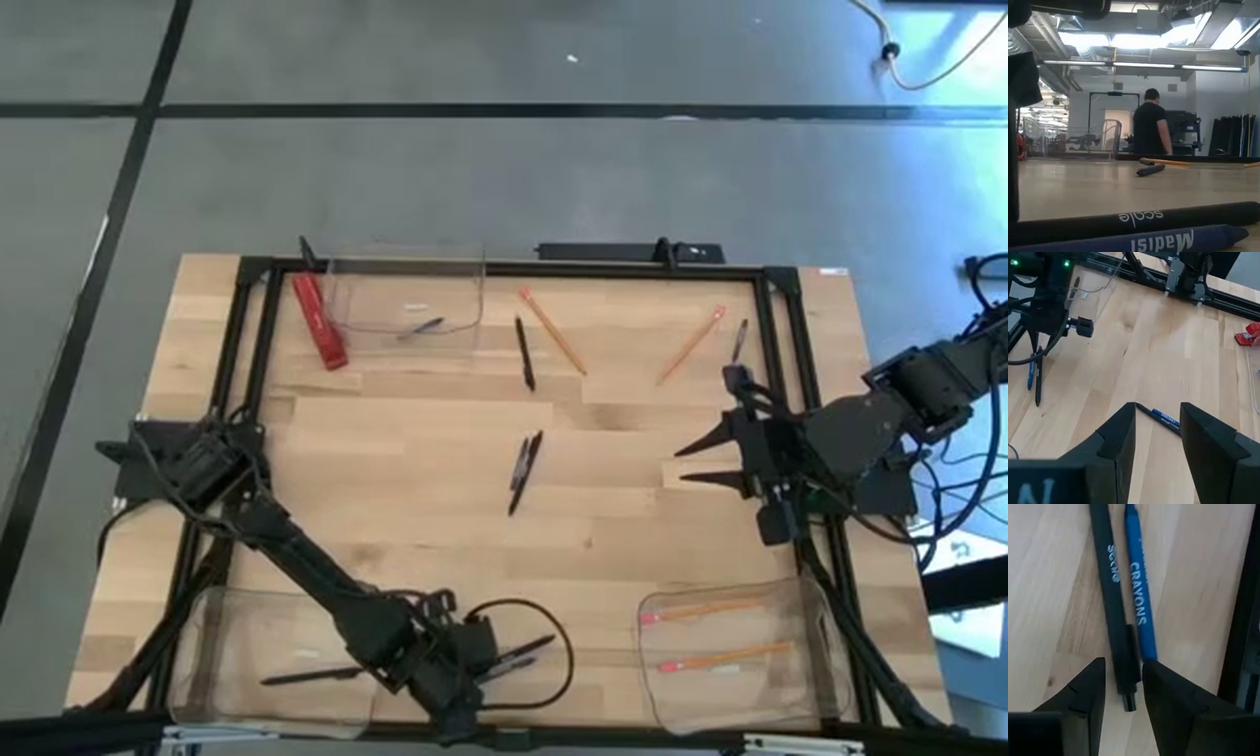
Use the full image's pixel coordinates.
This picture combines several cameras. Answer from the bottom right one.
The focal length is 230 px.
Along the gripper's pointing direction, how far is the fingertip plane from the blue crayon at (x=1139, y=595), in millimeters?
Still 16 millimeters.
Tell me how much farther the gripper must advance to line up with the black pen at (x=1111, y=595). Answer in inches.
0.5 inches along the approach axis.
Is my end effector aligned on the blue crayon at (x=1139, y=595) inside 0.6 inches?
Nope.
